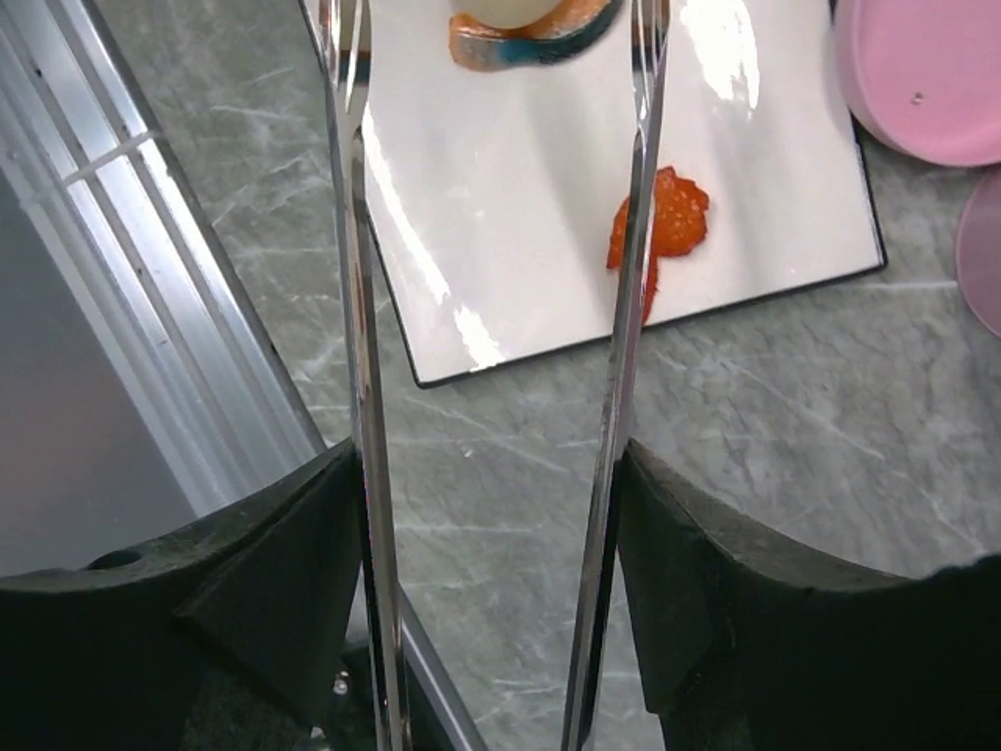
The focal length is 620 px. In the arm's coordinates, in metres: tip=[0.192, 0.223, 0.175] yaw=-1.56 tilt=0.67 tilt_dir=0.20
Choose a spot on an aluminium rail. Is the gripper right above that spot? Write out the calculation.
Aluminium rail: at (158, 313)
Spot straight below the gripper: (551, 344)
Gap right in the image ≈ -0.218 m
Gap up in the image ≈ 0.010 m
Image right, in the arm's axes = (cos(yaw), sin(yaw)) = (cos(-1.56), sin(-1.56)) = (0.011, -1.000)
Image up, in the arm's axes = (-sin(yaw), cos(yaw)) = (1.000, 0.011)
Move = gap right × image right + gap up × image up = -0.218 × (0.011, -1.000) + 0.010 × (1.000, 0.011) = (0.008, 0.218) m
Goal = tip + move = (0.192, 0.223) + (0.008, 0.218) = (0.200, 0.441) m
Length of the move = √(0.008² + 0.218²) = 0.218 m
Lined up (within 0.02 m)? 0.218 ≥ 0.02, so no
